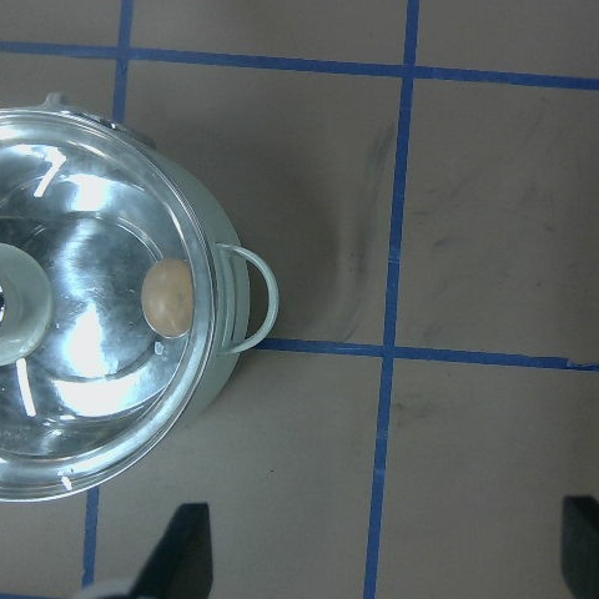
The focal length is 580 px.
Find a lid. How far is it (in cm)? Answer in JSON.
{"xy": [59, 383], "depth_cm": 44.2}
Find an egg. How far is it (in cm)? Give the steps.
Pixel: (167, 292)
Edges: (167, 258), (167, 336)
Size in the image = 336 − 258 = 78 px
Real size ≈ 5.6 cm
Distance = focal length × real size ÷ size in the image = 580 × 5.6 ÷ 78 = 41.6 cm
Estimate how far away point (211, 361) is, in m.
0.368
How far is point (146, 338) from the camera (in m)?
0.451
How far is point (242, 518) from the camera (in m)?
0.496
